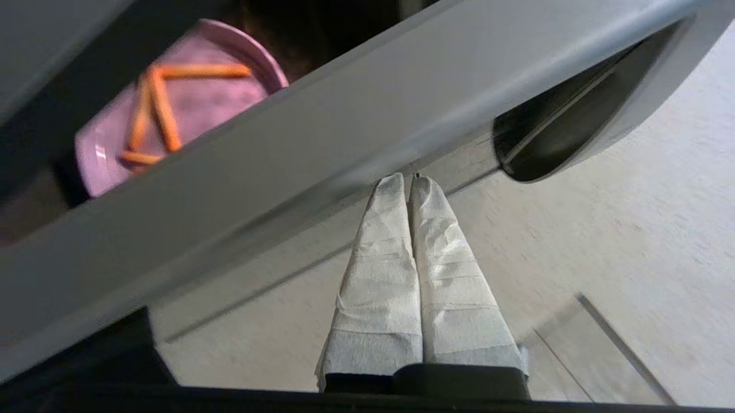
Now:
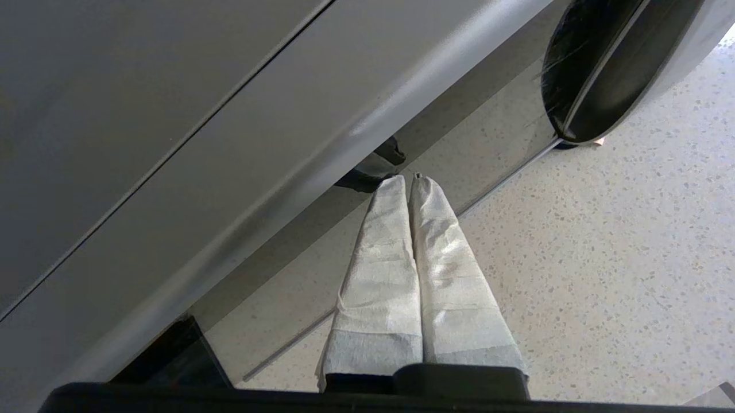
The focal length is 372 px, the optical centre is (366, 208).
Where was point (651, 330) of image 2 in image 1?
[506, 246]
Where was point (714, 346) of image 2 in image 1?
[548, 252]
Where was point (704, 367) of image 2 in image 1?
[542, 269]
